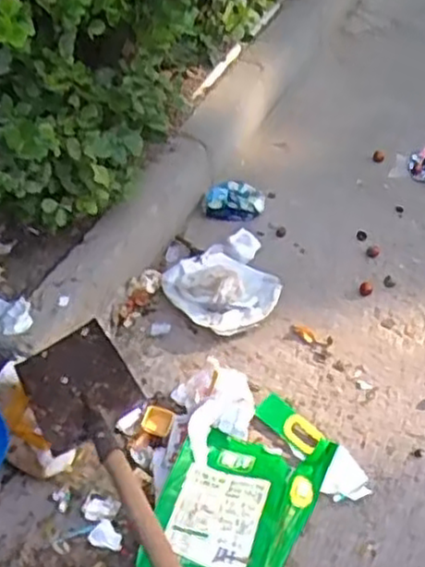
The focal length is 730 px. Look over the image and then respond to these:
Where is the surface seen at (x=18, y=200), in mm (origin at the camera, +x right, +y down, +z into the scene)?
(-369, -153, 1454)

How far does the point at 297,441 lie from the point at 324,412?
0.103 metres

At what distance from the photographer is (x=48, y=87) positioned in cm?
142.6

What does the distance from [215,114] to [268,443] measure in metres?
1.010

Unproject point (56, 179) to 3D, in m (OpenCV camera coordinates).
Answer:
(-0.311, -0.204, 1.535)

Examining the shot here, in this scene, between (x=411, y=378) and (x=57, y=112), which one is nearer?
(x=57, y=112)

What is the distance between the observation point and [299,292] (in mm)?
1873

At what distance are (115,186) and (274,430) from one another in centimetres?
64.4

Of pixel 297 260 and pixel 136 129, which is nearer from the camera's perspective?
pixel 136 129

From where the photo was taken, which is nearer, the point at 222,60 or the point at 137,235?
the point at 137,235

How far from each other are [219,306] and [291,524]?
56.8 cm

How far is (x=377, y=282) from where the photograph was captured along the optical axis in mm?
1904

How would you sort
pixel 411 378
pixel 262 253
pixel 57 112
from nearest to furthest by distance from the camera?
pixel 57 112
pixel 411 378
pixel 262 253

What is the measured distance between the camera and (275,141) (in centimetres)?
226.0

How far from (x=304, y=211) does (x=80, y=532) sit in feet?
3.590

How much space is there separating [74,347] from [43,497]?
1.108 feet

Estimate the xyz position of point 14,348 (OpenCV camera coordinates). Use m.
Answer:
(-0.422, 0.143, 1.588)

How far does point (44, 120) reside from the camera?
1450 millimetres

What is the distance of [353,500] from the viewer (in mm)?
1472

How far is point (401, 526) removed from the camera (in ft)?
4.692

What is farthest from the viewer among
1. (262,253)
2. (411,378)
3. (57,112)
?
(262,253)

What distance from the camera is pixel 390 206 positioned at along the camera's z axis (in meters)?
2.103

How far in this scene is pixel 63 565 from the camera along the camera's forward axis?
4.604 feet
